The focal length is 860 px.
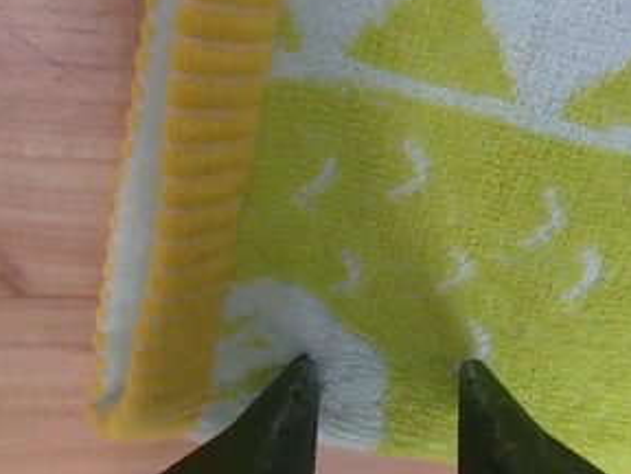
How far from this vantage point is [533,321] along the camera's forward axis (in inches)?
5.69

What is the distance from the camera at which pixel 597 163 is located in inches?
5.15

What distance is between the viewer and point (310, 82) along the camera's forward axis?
0.397 ft

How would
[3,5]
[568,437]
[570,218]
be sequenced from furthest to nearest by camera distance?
[568,437]
[570,218]
[3,5]

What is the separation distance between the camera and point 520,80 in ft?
0.402

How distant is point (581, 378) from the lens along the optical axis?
151mm

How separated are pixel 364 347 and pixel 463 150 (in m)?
0.039

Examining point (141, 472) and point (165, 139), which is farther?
point (141, 472)

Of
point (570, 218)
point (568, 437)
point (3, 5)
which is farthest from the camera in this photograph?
point (568, 437)

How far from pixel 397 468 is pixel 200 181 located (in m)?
0.076

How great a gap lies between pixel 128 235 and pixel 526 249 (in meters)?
0.063

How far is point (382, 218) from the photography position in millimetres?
132

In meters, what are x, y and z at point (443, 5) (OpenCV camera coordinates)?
(0.018, -0.031, 0.116)

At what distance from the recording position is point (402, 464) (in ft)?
0.545

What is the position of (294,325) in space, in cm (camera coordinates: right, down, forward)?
(-0.3, 1.5, 14.2)

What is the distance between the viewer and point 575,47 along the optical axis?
0.397ft

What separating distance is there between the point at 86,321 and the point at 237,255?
0.092ft

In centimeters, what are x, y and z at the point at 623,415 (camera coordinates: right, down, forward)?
(5.8, 3.4, 15.6)

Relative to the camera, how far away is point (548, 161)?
0.130m

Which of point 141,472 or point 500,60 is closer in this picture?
point 500,60

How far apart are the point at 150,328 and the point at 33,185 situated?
27 millimetres

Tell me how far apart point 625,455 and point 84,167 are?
11.3 cm

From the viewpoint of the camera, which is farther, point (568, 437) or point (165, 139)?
point (568, 437)
